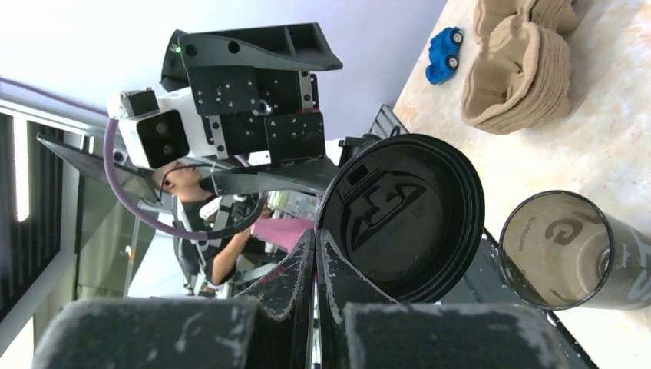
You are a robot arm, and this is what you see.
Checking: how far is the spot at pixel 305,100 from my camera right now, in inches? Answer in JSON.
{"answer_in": 11.2}
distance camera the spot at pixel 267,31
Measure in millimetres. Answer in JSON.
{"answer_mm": 237}
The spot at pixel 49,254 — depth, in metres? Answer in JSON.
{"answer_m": 3.423}
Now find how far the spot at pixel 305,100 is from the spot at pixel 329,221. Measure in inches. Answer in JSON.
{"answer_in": 6.3}
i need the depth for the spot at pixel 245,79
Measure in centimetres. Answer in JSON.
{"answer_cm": 25.8}
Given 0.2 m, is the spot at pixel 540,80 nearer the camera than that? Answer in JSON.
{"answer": false}
